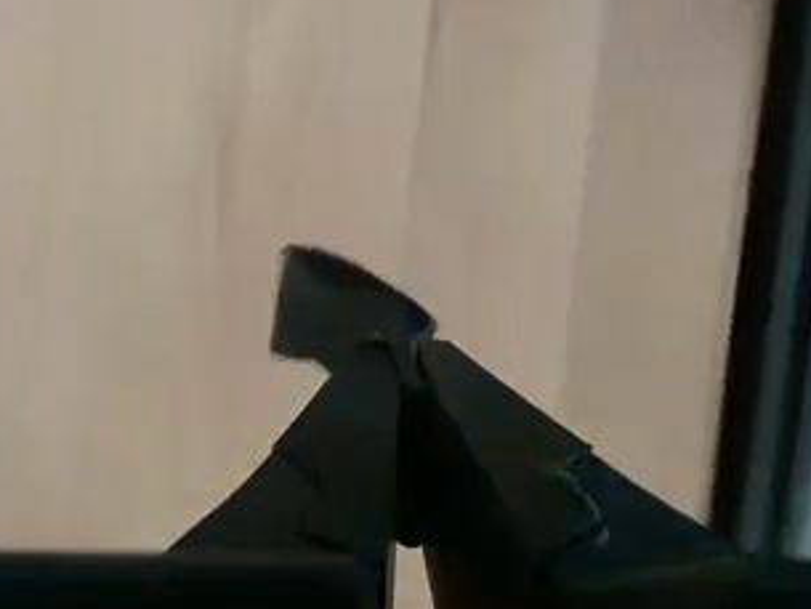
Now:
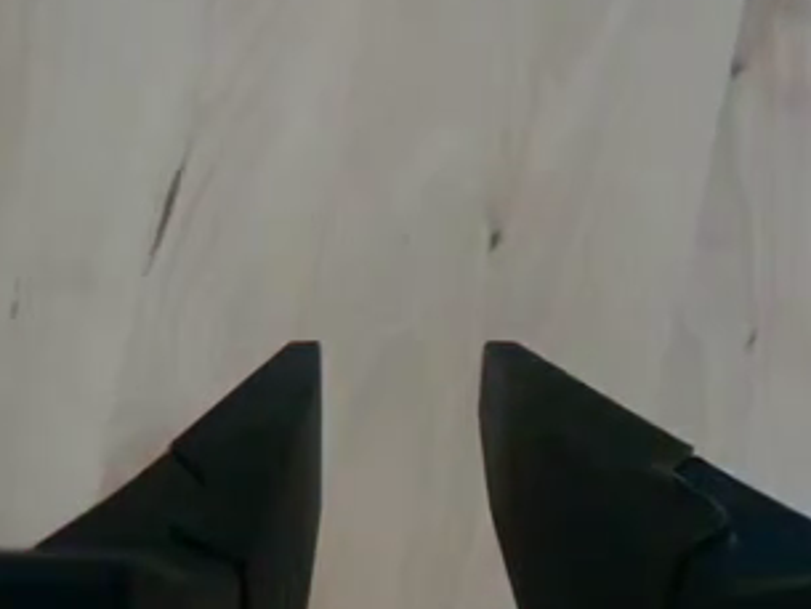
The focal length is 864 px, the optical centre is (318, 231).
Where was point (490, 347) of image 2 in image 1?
on the gripper
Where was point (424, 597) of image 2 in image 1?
hidden
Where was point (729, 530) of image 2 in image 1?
on the gripper
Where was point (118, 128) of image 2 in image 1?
out of view
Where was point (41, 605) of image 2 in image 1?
on the gripper
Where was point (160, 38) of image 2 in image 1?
out of view
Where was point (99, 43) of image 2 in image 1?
out of view
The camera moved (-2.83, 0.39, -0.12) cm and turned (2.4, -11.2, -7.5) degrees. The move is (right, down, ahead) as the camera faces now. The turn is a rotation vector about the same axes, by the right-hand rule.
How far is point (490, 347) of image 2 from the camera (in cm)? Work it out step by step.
Match in image 1: it moves with the camera, so can't triangulate
Depth by eye ≈ 11.2 cm
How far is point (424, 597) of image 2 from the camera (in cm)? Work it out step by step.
Match in image 1: hidden, so can't triangulate
Depth by eye ≈ 22.9 cm
